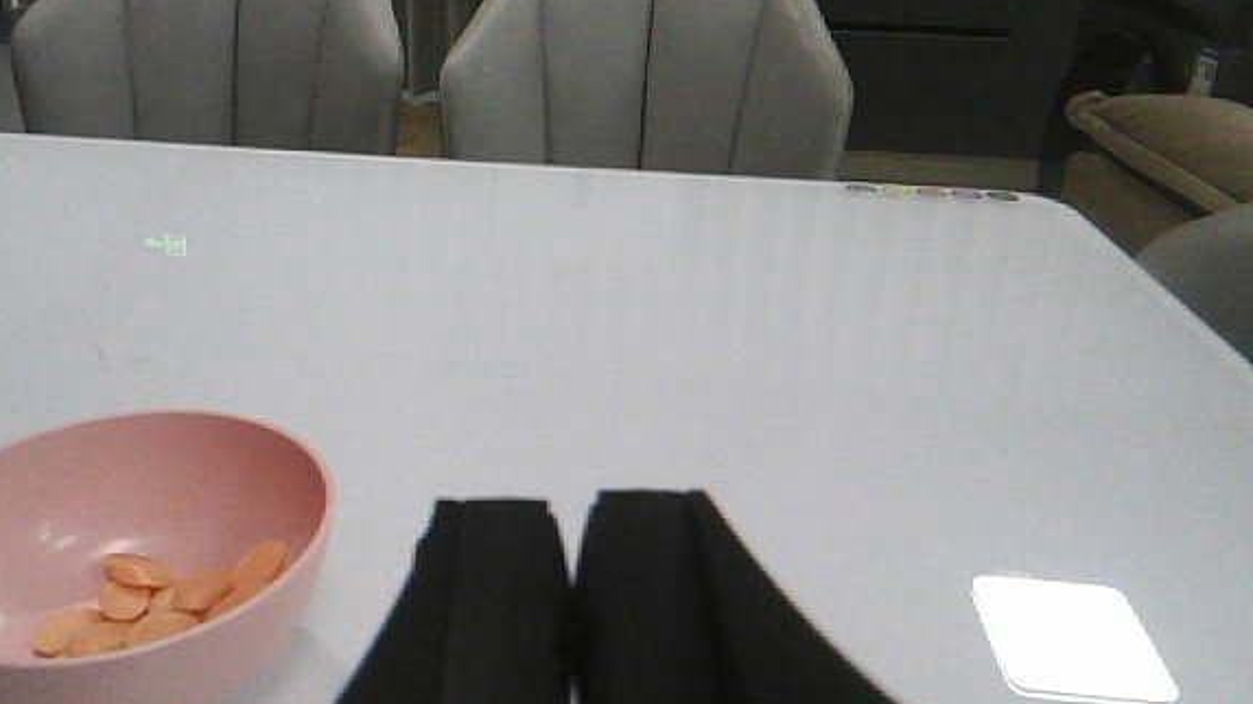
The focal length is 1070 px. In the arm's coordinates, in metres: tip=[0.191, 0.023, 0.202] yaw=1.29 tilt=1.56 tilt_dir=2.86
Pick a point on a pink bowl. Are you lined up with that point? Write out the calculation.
Pink bowl: at (97, 573)
Spot straight below the gripper: below the picture
Gap right in the picture ≈ -0.161 m
Gap up in the picture ≈ 0.217 m
Picture right, in the arm's axes = (cos(yaw), sin(yaw)) = (cos(1.29), sin(1.29)) = (0.277, 0.961)
Picture up, in the arm's axes = (-sin(yaw), cos(yaw)) = (-0.961, 0.277)
Move = gap right × picture right + gap up × picture up = -0.161 × (0.277, 0.961) + 0.217 × (-0.961, 0.277) = (-0.253, -0.095) m
New position = tip + move = (0.191, 0.023) + (-0.253, -0.095) = (-0.062, -0.072) m
Length of the move = √((-0.253)² + (-0.095)²) = 0.270 m
Lined up (within 0.02 m)? 0.270 ≥ 0.02, so no
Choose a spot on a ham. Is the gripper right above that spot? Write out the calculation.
Ham: at (162, 595)
Spot straight below the gripper: below the picture
Gap right in the picture ≈ -0.137 m
Gap up in the picture ≈ 0.209 m
Picture right, in the arm's axes = (cos(yaw), sin(yaw)) = (cos(1.29), sin(1.29)) = (0.277, 0.961)
Picture up, in the arm's axes = (-sin(yaw), cos(yaw)) = (-0.961, 0.277)
Move = gap right × picture right + gap up × picture up = -0.137 × (0.277, 0.961) + 0.209 × (-0.961, 0.277) = (-0.239, -0.074) m
New position = tip + move = (0.191, 0.023) + (-0.239, -0.074) = (-0.048, -0.051) m
Length of the move = √((-0.239)² + (-0.074)²) = 0.250 m
Lined up (within 0.02 m)? 0.250 ≥ 0.02, so no
